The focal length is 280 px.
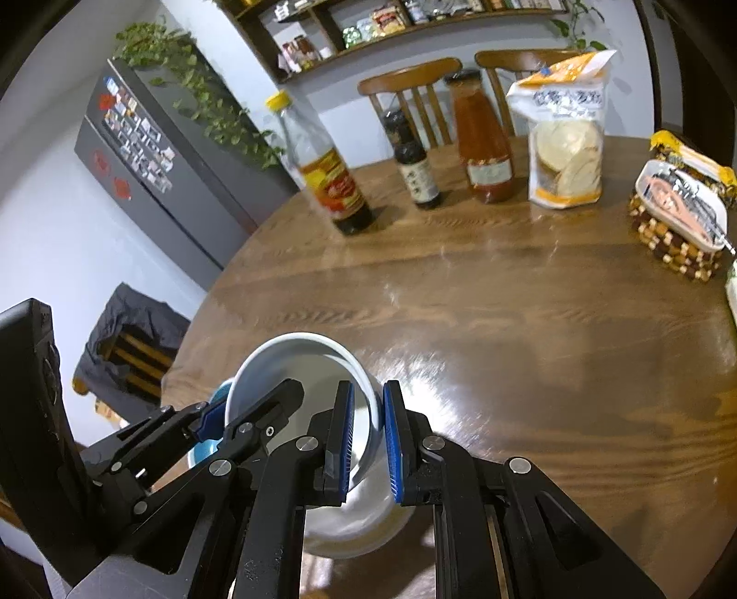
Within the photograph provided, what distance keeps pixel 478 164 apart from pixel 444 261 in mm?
136

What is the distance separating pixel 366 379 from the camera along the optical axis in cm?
11.0

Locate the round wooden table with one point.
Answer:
[530,323]

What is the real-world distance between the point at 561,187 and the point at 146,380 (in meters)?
1.244

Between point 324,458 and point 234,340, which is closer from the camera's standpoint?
point 324,458

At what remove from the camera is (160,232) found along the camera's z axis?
1318 mm

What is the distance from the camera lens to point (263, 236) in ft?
1.960

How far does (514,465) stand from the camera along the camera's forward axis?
0.066m

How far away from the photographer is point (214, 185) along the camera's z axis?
40.35 inches

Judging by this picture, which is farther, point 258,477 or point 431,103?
point 431,103

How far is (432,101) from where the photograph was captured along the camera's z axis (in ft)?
2.882

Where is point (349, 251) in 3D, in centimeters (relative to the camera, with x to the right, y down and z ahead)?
(-2.4, -9.5, 41.4)

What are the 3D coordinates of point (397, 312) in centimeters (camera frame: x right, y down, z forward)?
(3.5, -0.4, 31.2)

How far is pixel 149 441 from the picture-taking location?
10.0 cm

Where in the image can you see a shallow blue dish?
(205,454)

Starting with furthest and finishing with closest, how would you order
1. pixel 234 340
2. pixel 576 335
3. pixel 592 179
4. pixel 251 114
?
pixel 251 114 > pixel 234 340 > pixel 592 179 > pixel 576 335

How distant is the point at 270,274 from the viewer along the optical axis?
0.481 metres

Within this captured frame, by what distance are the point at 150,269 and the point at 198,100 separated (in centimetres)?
115.0

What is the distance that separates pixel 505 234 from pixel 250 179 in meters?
1.276

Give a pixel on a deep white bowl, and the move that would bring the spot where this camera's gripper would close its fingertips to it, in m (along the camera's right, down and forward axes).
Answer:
(295,360), offset (-0.037, -0.014, 0.011)
